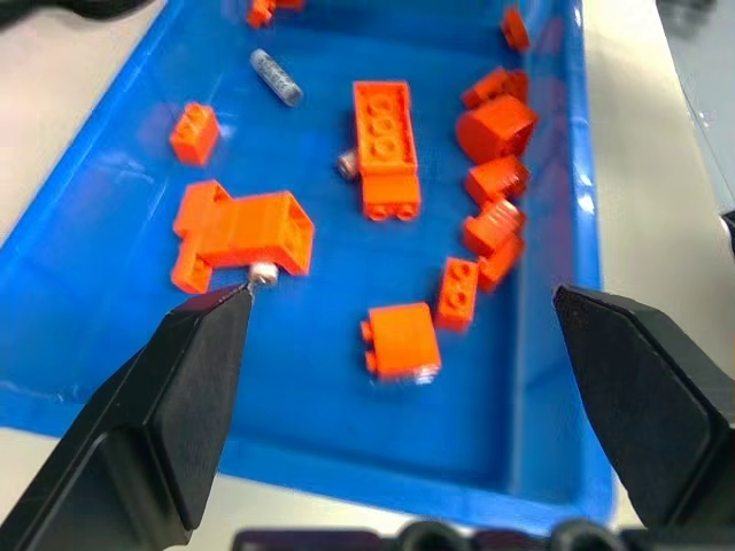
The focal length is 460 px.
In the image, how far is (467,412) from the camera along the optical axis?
197 mm

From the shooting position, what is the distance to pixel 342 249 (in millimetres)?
236

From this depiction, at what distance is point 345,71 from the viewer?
299 millimetres

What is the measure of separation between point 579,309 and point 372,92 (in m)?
0.21

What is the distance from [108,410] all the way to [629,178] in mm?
298

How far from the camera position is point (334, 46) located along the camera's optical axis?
0.31 metres

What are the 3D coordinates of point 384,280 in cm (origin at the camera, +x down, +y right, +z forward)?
(0.2, 0.9, 22.8)

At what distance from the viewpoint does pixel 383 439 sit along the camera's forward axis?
192mm

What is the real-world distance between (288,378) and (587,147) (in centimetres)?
17.1

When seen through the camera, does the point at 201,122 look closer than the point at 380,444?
No

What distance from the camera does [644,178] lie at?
0.27 metres

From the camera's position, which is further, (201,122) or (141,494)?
(201,122)

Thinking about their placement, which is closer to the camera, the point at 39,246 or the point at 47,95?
the point at 39,246

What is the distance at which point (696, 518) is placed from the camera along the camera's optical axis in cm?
6.3

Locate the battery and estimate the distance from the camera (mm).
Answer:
(275, 76), 278 mm

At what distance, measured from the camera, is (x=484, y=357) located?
0.21 meters

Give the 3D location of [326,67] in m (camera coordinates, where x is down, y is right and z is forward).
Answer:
(-0.141, -0.026, 0.301)
